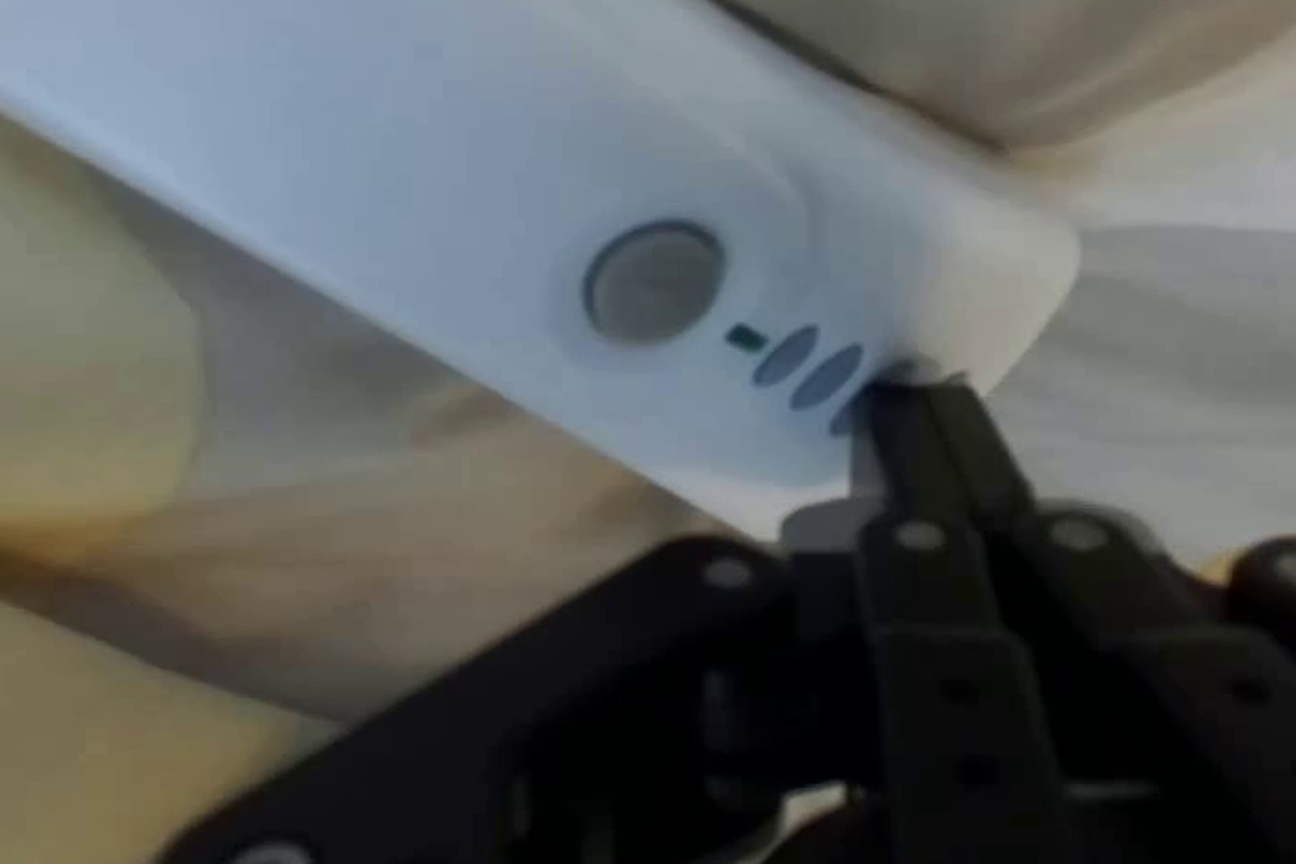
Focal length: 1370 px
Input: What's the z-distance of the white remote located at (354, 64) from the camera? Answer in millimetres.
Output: About 113 millimetres
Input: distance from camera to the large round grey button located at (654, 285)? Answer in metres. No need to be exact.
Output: About 0.13 metres
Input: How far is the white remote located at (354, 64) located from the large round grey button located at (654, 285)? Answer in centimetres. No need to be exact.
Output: About 4 centimetres
